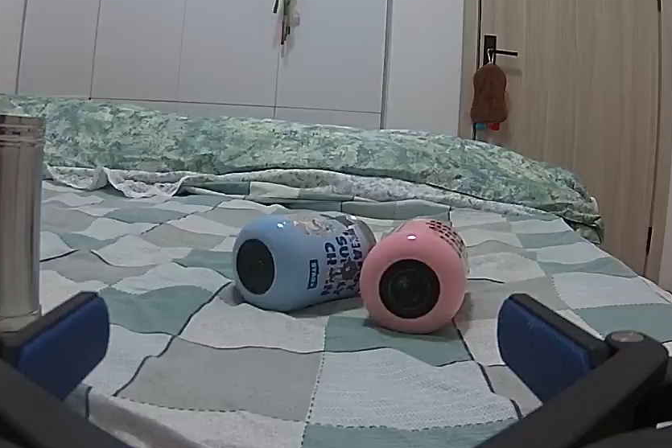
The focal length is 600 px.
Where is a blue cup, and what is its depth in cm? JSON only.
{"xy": [300, 265], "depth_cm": 47.0}
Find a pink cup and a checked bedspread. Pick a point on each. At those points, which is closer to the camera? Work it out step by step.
Pink cup: pixel (413, 277), depth: about 43.6 cm
Checked bedspread: pixel (224, 373), depth: about 33.2 cm
Depths: 33.2 < 43.6
Closer to the camera: checked bedspread
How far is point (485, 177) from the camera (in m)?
1.179
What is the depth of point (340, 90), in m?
2.404
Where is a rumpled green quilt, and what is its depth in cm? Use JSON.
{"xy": [304, 152], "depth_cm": 121.8}
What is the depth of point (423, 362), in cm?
35.2
